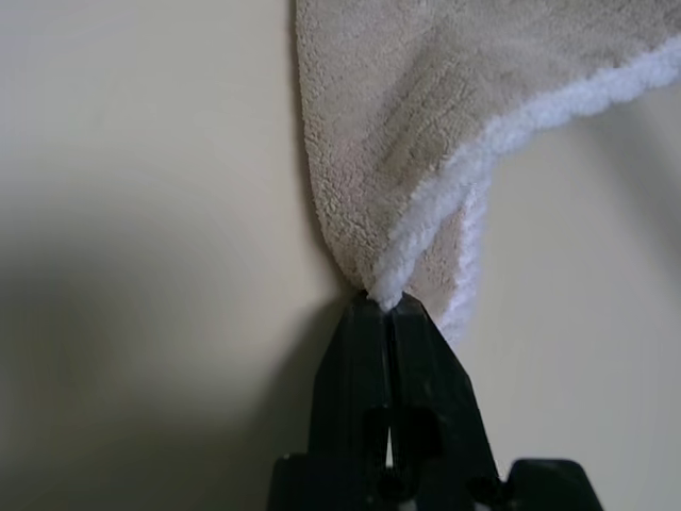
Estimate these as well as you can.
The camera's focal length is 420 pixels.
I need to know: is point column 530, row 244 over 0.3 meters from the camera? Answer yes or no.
no
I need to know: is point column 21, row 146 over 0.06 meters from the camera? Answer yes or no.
yes
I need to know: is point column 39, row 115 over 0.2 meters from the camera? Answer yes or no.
no
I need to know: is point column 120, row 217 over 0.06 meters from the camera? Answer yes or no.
yes
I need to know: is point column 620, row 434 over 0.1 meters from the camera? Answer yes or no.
yes
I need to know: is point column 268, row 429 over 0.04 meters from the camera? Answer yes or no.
yes
